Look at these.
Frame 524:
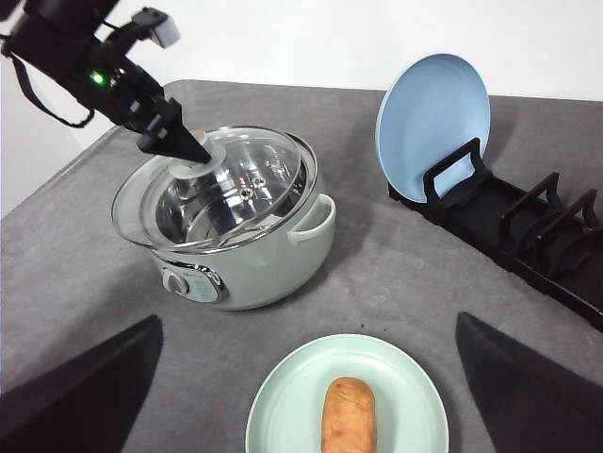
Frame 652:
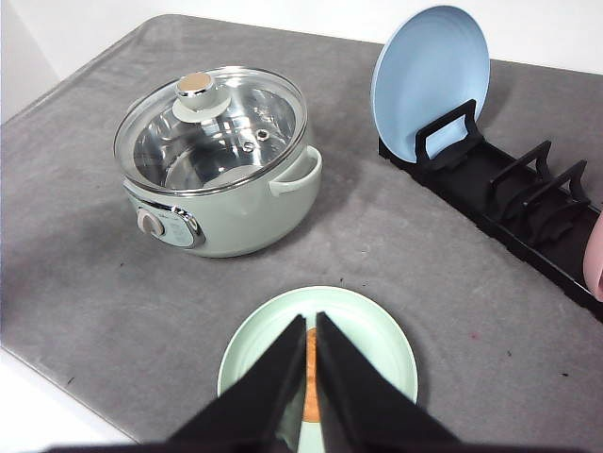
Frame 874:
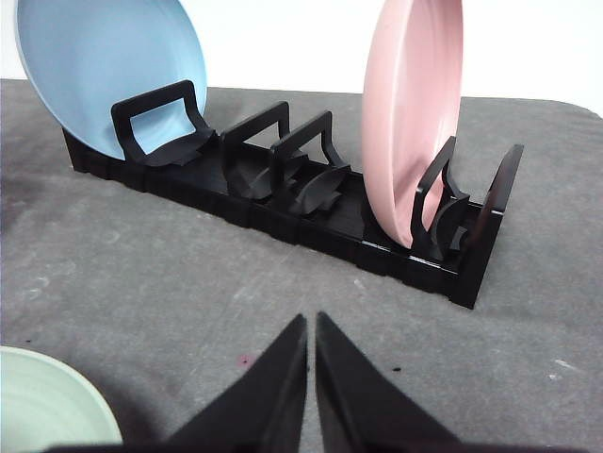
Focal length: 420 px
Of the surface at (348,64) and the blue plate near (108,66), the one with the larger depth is the surface at (348,64).
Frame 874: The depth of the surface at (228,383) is 239 millimeters.
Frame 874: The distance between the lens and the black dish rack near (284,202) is 357 millimeters.
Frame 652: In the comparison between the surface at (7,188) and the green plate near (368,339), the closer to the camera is the green plate near (368,339).
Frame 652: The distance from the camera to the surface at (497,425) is 402 millimeters.
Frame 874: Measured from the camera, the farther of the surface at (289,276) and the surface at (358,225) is the surface at (358,225).
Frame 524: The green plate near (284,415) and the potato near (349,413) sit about 91 millimeters from each other.
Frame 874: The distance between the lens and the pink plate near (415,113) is 355 millimeters.
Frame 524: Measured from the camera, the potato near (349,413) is 400 millimeters away.
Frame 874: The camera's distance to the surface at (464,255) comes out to 295 millimeters.
